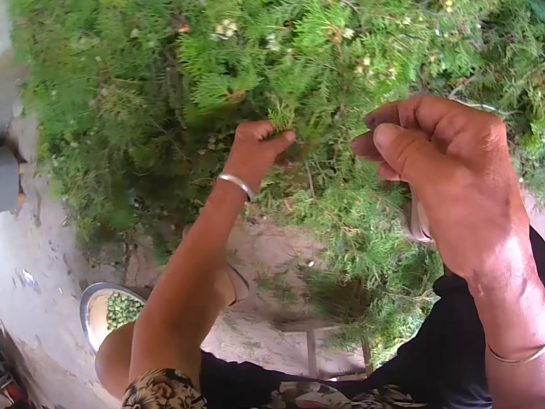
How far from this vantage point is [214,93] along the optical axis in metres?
0.402

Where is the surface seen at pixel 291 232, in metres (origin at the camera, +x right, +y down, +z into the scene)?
(0.045, 0.066, 0.656)

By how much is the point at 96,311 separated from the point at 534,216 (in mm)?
1331

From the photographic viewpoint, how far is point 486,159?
0.101m

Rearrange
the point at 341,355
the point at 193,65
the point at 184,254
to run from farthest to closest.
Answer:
1. the point at 341,355
2. the point at 193,65
3. the point at 184,254

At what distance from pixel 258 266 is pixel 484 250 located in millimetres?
624

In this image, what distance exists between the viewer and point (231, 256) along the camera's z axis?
2.322 feet

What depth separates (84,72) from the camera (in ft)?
1.288

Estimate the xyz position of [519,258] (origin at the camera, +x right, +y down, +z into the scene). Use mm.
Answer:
(119, 29, 94)

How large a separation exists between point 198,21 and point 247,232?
484mm

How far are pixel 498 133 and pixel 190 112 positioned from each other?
454 millimetres

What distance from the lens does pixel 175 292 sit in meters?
0.267

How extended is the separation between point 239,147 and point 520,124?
0.640 meters

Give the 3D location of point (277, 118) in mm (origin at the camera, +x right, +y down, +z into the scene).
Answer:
(6, -116, 365)

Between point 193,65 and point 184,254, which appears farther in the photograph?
point 193,65

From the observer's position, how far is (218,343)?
29.00 inches

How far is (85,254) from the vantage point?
0.829 m

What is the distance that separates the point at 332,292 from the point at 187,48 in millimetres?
603

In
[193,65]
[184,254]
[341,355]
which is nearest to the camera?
[184,254]

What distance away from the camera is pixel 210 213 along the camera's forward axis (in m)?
0.324

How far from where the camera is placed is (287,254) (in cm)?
66.9

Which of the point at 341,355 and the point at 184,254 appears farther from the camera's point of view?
the point at 341,355
